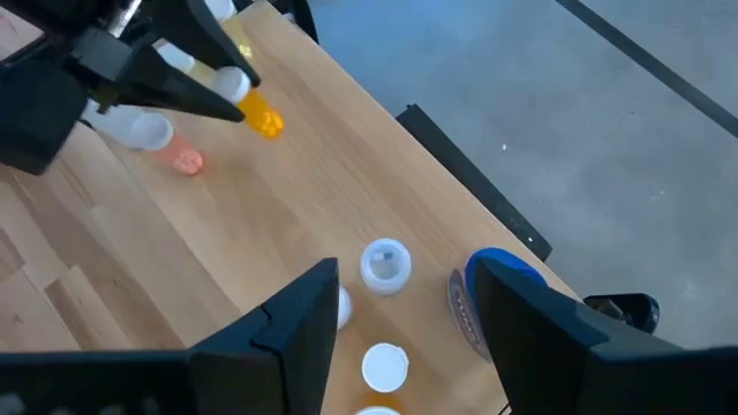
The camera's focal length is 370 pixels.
What is the distance between the surface at (81, 141) and the surface at (354, 105), measured point to point?
Approximately 15.6 inches
I need the actual distance from the surface at (627, 160) to the surface at (356, 363), not the on-screen one.
Approximately 59.6 inches
Estimate the distance from the camera to the surface at (170, 326).
Approximately 16.5 inches
